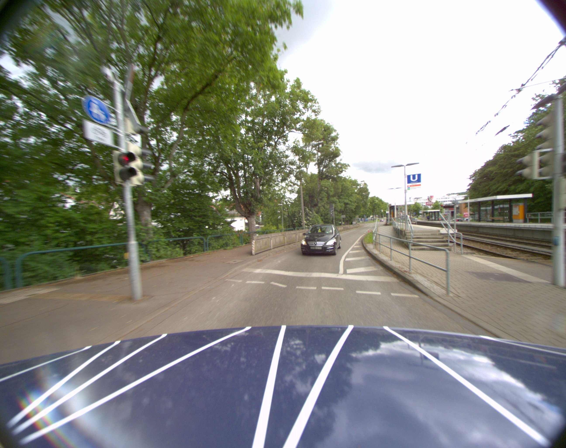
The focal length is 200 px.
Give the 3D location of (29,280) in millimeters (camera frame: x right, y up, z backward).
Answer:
(-6456, -1377, -5042)

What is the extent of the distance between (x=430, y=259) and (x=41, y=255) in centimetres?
1280

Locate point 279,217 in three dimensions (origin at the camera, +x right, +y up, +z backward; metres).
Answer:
(-0.68, 1.19, -29.19)

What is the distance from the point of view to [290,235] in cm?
1408

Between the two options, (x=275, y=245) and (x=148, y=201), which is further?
(x=275, y=245)

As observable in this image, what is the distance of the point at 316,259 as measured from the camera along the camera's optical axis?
30.2ft

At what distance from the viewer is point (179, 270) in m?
7.05

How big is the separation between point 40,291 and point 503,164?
55838 millimetres

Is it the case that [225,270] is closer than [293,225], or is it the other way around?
[225,270]

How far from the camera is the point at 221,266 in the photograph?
7.71 meters

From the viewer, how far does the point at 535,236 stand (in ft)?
51.0

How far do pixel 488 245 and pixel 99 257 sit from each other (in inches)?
786

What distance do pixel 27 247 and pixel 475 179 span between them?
258 feet

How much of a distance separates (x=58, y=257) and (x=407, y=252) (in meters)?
13.1

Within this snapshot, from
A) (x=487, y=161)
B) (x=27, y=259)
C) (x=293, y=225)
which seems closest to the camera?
(x=27, y=259)

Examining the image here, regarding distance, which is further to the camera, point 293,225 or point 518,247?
point 293,225

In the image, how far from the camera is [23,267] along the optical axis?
16.6ft

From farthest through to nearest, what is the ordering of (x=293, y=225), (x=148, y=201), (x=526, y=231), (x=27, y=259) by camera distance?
(x=293, y=225) > (x=526, y=231) > (x=148, y=201) > (x=27, y=259)

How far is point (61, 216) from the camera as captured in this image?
639cm

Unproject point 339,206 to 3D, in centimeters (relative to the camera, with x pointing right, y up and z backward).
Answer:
(1216, 420, -4331)

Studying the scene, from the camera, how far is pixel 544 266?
648 cm

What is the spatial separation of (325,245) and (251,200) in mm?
7039

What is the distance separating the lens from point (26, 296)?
4670 mm
